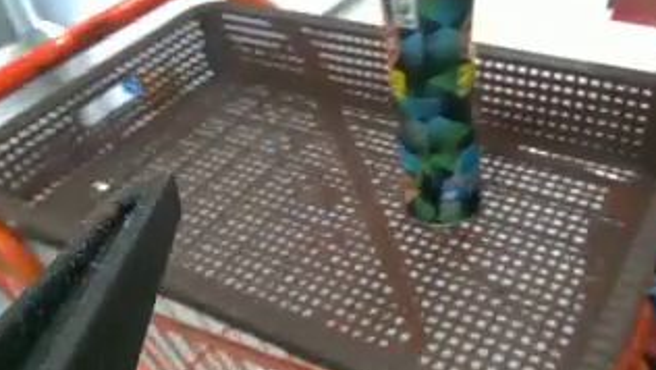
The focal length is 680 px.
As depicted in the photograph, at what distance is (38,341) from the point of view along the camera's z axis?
9.1 centimetres

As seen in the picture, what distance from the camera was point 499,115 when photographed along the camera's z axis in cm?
60.3

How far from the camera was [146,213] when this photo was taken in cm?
11.6

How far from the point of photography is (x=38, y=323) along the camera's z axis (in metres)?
0.093

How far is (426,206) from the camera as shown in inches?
21.21
